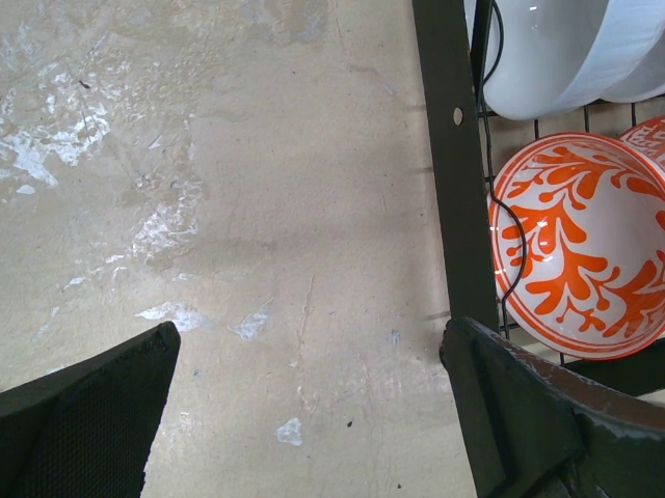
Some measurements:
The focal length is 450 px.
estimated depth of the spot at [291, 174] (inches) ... 10.2
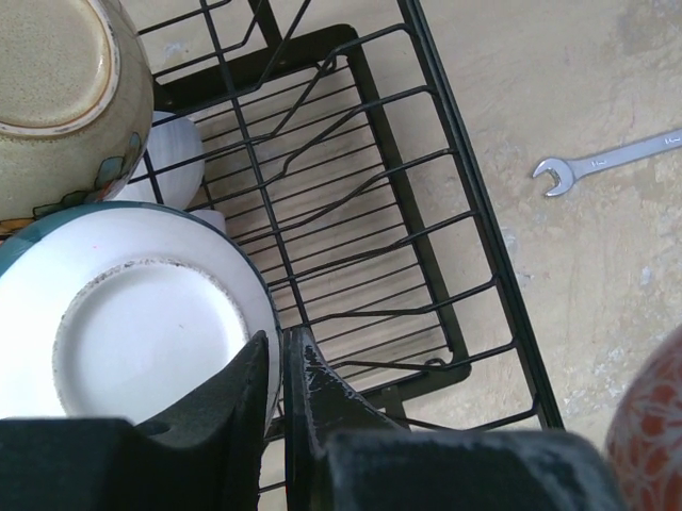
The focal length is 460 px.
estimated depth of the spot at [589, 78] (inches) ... 16.2
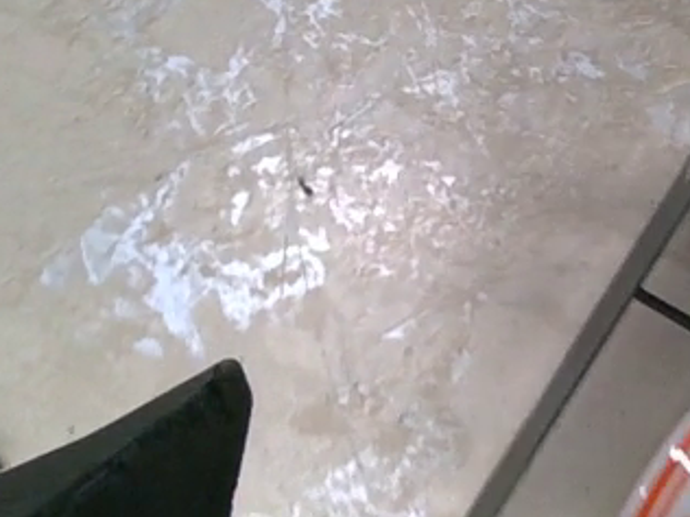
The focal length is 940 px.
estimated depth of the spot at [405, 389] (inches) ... 10.0
